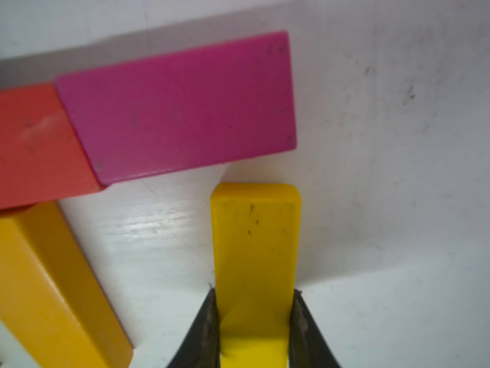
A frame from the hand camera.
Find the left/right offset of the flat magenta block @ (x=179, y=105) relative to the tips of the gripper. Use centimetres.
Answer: Left 1.9 cm.
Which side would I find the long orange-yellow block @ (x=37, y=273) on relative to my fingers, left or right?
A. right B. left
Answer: B. left
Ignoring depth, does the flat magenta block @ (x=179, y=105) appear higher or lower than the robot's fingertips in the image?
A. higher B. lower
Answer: A. higher
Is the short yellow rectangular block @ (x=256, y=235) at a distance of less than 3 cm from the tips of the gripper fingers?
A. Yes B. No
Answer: B. No
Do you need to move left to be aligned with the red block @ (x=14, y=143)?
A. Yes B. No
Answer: A. Yes
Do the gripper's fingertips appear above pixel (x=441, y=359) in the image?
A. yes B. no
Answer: A. yes
